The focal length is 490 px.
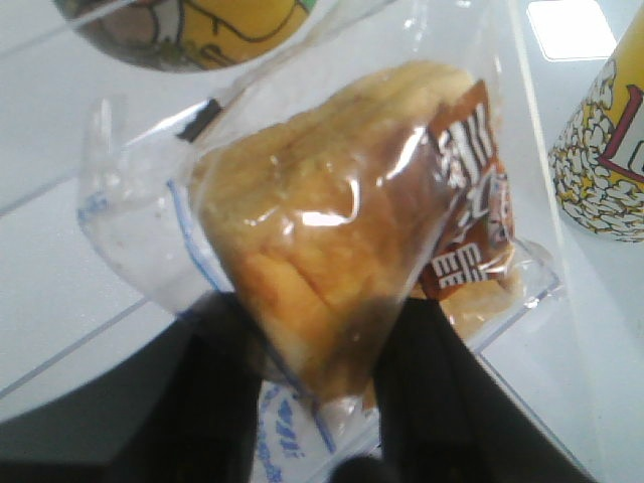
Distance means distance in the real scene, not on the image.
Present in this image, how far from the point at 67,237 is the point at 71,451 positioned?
27.1 cm

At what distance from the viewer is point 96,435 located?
2.55 inches

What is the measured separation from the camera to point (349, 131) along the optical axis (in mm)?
99

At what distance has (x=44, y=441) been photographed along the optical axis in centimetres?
6.3

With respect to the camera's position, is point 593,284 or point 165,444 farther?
point 593,284

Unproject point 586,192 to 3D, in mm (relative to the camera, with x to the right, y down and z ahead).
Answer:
(156, -16, 294)

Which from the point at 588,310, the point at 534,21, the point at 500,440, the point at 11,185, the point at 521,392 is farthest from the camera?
the point at 534,21

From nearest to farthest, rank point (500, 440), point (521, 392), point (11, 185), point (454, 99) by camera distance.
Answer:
point (500, 440) → point (454, 99) → point (521, 392) → point (11, 185)

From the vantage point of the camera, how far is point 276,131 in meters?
0.10

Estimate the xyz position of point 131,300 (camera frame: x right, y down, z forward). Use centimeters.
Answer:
(-11.0, 4.6, 28.4)

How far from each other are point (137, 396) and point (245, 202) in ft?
0.12

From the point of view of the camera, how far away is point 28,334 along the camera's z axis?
27.1cm

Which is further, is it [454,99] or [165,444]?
[454,99]

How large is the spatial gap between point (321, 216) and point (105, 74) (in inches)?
13.15

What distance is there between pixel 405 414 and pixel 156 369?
0.04 metres

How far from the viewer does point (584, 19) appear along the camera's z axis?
0.40 m

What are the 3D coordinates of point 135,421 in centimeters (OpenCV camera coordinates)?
(-2.6, 2.8, 6.8)

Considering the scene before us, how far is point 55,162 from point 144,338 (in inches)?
5.53

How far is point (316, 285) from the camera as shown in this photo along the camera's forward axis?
3.58 inches

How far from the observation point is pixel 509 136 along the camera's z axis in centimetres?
34.7

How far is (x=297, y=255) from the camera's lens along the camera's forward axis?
8.9 centimetres

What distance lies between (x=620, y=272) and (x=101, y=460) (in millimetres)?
321
